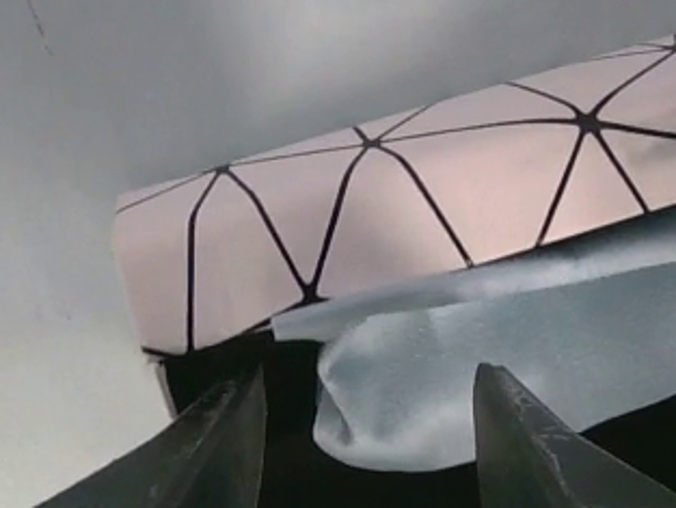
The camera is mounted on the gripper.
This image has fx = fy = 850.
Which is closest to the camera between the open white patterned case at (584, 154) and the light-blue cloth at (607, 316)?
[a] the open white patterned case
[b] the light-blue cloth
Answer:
[a] the open white patterned case
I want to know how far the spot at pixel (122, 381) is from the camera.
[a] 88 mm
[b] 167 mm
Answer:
[b] 167 mm
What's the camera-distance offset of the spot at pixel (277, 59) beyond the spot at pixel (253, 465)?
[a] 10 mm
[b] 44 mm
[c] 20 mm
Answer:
[c] 20 mm
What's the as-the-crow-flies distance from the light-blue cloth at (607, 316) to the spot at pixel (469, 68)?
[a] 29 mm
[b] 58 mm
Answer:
[b] 58 mm
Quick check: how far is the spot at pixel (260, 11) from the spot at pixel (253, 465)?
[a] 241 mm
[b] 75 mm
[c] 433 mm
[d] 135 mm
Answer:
[b] 75 mm
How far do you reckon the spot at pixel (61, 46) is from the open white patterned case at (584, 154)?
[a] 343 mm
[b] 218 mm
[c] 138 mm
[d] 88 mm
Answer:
[d] 88 mm
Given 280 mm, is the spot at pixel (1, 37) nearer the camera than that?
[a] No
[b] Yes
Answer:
[b] Yes
